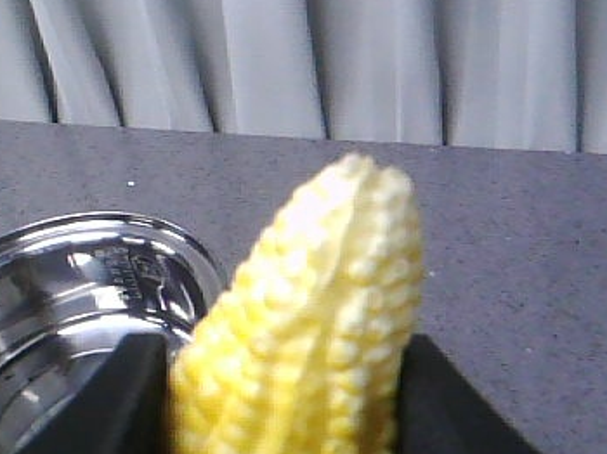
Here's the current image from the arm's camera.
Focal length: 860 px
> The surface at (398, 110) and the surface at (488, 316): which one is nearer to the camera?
The surface at (488, 316)
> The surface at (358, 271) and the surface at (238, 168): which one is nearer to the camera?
The surface at (358, 271)
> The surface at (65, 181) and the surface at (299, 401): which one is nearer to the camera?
The surface at (299, 401)
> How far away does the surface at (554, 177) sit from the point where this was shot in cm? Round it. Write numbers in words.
Seventy-eight centimetres
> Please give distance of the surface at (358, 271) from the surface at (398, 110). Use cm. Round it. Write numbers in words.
Seventy-seven centimetres
